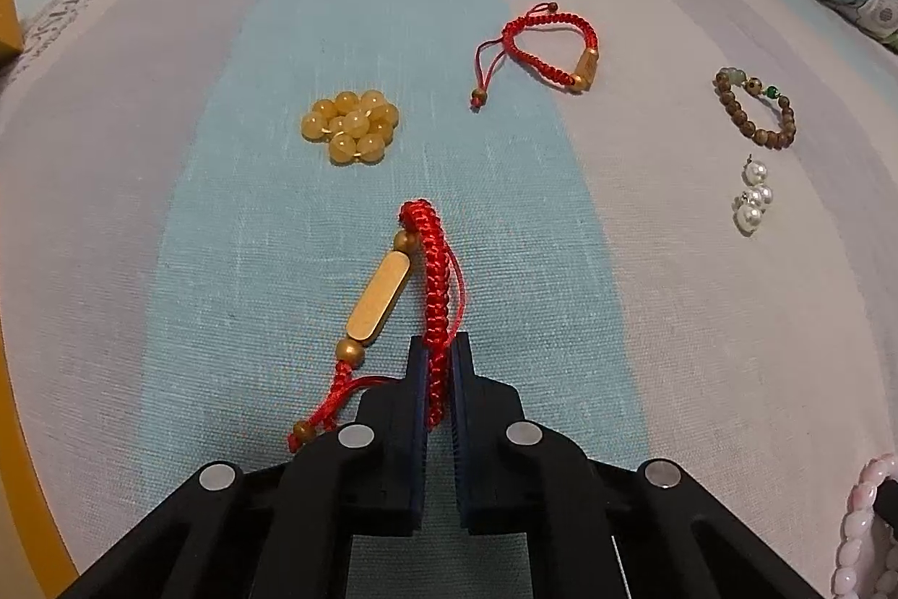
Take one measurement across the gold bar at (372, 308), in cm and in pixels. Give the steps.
Physical size ≈ 2.8 cm
Edge pixels: (355, 339), (404, 254)
Size in the image = √((404 - 355)² + (339 - 254)²) = 98 px
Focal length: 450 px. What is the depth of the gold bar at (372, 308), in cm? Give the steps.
Depth = focal length · physical size / size in the image = 450 · 2.8 / 98 = 12.9 cm
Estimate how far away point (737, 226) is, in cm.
15.0
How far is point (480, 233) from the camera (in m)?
0.140
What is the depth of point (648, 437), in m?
0.109
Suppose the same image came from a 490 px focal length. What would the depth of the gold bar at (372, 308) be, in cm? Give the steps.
Depth = focal length · physical size / size in the image = 490 · 2.8 / 98 = 14.0 cm
